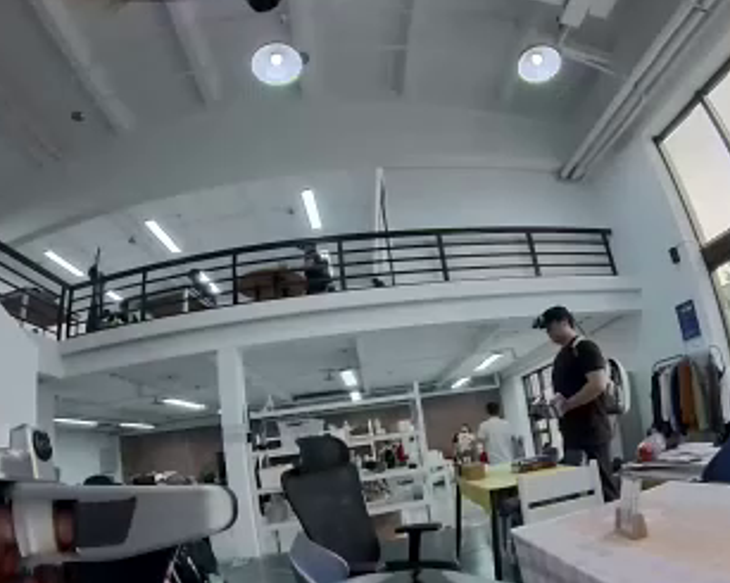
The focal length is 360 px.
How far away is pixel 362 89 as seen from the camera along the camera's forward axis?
5.633m

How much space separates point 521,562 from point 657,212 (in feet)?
16.249

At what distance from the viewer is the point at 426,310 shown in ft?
13.642

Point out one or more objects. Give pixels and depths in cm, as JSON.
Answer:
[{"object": "holder", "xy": [633, 519], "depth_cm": 58.2}]

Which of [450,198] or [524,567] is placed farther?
[450,198]

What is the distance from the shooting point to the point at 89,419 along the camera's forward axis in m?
6.822

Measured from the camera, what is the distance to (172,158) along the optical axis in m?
5.604

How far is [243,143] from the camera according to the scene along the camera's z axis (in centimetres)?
559.5

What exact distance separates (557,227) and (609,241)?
37.51 inches

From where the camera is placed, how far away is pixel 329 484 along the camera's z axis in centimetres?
154.4

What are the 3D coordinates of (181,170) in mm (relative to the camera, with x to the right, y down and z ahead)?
(-2809, -1956, 5548)

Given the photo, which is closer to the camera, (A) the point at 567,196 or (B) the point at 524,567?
(B) the point at 524,567

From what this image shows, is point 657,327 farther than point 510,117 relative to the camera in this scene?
No

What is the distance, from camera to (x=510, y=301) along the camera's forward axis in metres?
4.187

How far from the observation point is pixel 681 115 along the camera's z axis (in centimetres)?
360.8

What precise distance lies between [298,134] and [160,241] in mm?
3855

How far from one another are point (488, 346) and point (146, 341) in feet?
16.256

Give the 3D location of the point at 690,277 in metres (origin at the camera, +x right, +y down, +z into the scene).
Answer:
(3.772, -0.424, 3.330)
